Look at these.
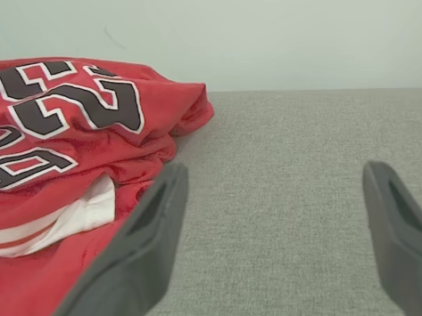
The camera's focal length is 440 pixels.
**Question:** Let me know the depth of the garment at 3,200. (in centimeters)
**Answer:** 27.8 cm.

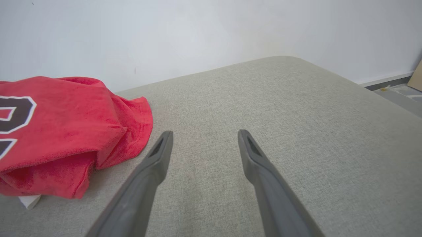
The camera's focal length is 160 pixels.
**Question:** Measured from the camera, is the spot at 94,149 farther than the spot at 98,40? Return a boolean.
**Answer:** False

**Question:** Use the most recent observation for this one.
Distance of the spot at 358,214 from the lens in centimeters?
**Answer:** 12.5 cm.

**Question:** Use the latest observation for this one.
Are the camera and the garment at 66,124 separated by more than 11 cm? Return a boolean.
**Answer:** True

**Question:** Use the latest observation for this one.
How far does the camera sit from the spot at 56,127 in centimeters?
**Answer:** 15.6 cm.

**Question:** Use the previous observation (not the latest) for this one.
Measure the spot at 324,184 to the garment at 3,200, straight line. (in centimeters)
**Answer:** 21.2 cm.

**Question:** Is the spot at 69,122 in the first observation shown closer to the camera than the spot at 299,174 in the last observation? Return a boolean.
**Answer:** False

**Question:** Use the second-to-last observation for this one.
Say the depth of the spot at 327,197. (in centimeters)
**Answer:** 29.6 cm.

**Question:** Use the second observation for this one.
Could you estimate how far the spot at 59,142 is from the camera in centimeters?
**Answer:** 14.7 cm.

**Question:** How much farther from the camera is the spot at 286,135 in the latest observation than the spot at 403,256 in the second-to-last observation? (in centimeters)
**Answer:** 11.7 cm.

